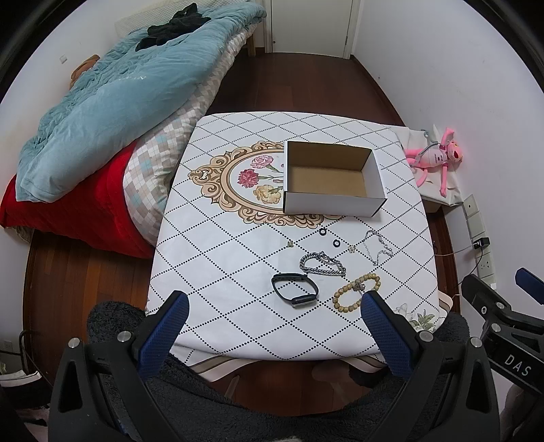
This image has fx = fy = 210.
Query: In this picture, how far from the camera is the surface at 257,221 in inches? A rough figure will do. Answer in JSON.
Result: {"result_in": 15}
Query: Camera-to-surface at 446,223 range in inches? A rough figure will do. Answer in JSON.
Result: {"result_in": 30}
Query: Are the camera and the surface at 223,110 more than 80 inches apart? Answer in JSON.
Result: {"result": false}
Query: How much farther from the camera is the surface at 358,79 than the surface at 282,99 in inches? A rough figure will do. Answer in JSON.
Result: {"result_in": 8}
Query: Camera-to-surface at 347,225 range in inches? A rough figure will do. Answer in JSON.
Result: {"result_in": 14}
